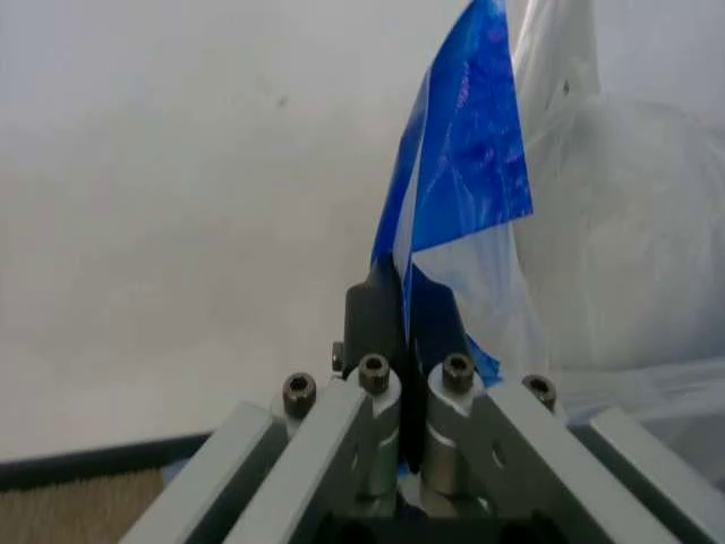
1. For this image, is the spot at pixel (377, 297) less than 20cm away from the camera?
Yep.
2. Is the spot at pixel (182, 203) nearer to the point the photo was taken from than the spot at pixel (446, 474)?
Nope.
3. How far does the camera sit from the spot at pixel (461, 447)? Use cm.
8.3cm.
4. Give an estimate of the distance between the spot at pixel (182, 203) and the spot at pixel (461, 447). Use cm.
29.7cm.
5. Say the depth of the spot at pixel (105, 142). Use cm.
27.5cm.
6. The spot at pixel (387, 111): more than 20cm from the lens or not?
Yep.
7. What distance is there between the spot at pixel (377, 297) and the spot at pixel (105, 142)? Use cm.
26.6cm.
8. In this picture, how far from the camera is the spot at pixel (215, 23)? Use cm.
27.4cm.
